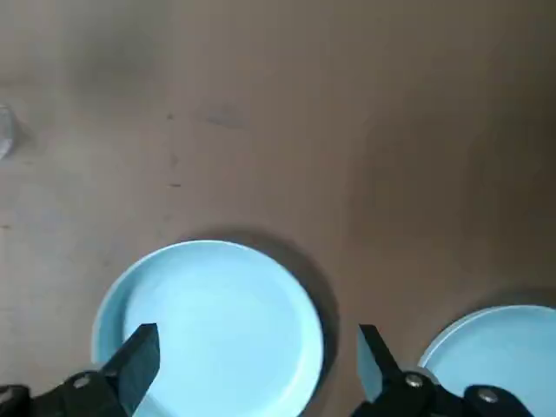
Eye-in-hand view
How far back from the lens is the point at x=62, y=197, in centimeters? 27.6 centimeters or so.
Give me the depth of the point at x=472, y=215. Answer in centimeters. Maybe 28.9 centimeters.
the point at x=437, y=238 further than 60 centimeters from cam No.
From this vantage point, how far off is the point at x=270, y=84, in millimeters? The camera is 273 millimeters from the point at x=270, y=84.
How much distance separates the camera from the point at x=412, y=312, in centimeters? 29.6 centimeters or so.
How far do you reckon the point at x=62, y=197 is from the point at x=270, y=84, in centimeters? Just about 19.5 centimeters.
